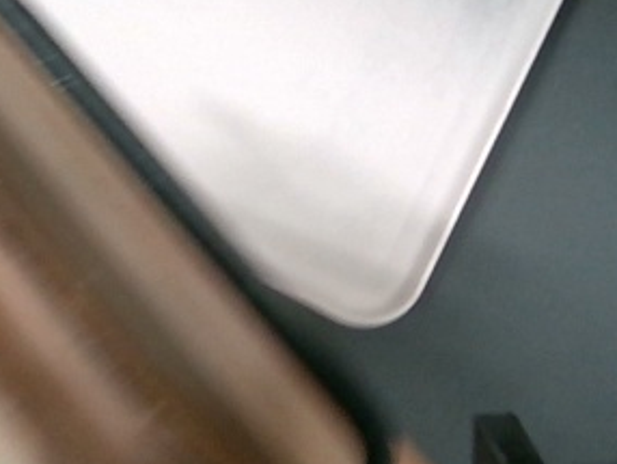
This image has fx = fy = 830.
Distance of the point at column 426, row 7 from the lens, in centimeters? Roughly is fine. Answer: 42 centimeters
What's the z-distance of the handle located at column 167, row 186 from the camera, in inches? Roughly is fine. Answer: 8 inches
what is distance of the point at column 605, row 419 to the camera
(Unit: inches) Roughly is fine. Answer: 17 inches
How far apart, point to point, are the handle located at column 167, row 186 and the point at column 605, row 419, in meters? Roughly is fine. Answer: 0.32 meters
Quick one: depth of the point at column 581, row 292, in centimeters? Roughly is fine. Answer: 43 centimeters
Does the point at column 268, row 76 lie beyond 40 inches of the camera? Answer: No
